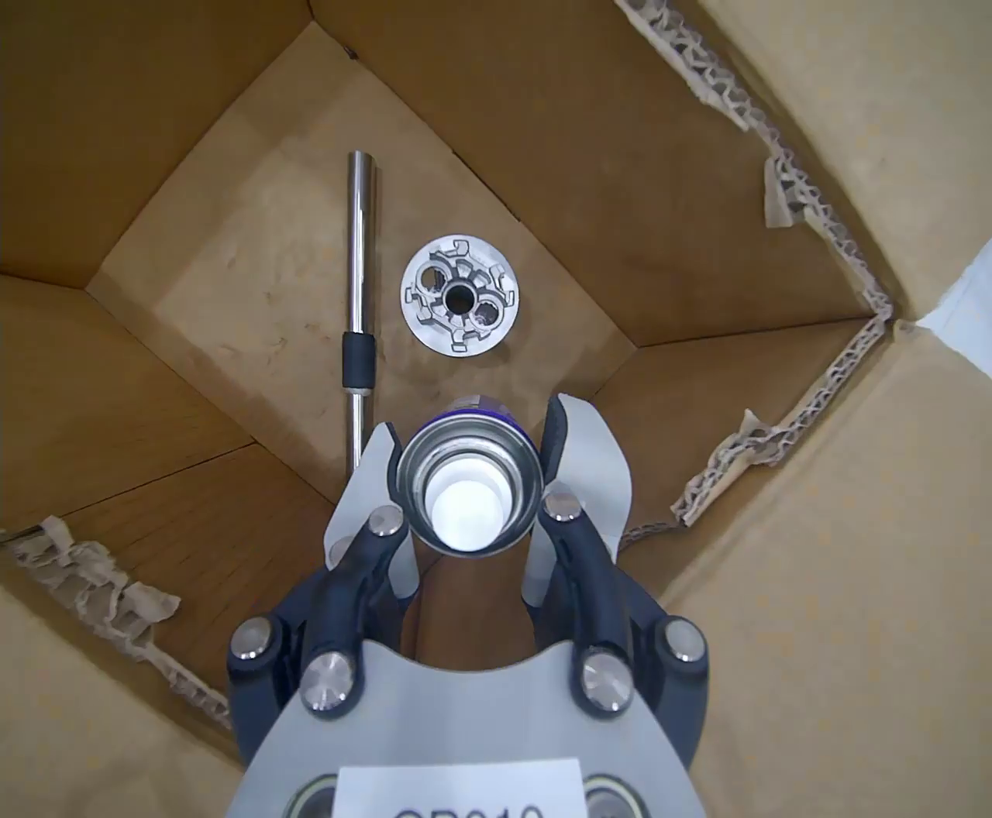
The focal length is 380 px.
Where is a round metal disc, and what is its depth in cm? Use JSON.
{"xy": [459, 297], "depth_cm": 18.6}
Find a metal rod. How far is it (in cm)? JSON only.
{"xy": [359, 163], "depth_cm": 21.1}
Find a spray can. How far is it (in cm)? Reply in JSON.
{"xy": [470, 478], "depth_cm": 9.7}
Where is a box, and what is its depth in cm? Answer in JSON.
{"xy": [697, 290], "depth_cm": 15.7}
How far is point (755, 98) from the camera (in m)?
0.086
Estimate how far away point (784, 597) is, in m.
0.103
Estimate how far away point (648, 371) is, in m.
0.215
